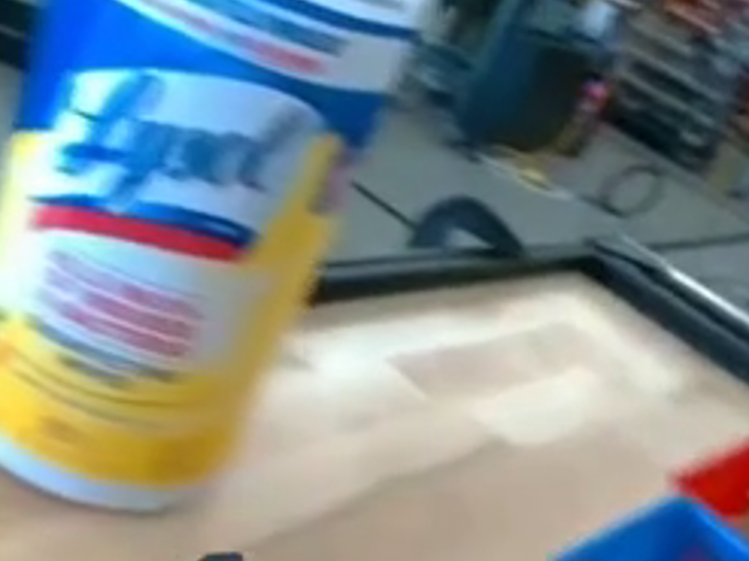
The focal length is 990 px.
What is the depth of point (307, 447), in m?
0.46
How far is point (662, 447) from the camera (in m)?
0.62
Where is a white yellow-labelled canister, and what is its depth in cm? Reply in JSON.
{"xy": [183, 177], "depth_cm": 29.7}
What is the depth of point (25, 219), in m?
0.32
